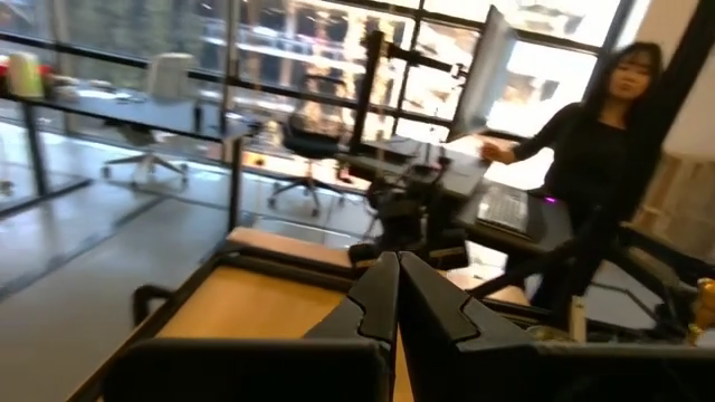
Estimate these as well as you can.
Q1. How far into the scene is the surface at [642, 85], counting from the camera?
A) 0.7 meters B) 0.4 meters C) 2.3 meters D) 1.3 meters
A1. D

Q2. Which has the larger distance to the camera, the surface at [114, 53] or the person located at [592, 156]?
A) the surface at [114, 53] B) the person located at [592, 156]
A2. A

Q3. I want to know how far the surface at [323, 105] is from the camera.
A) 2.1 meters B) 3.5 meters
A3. B

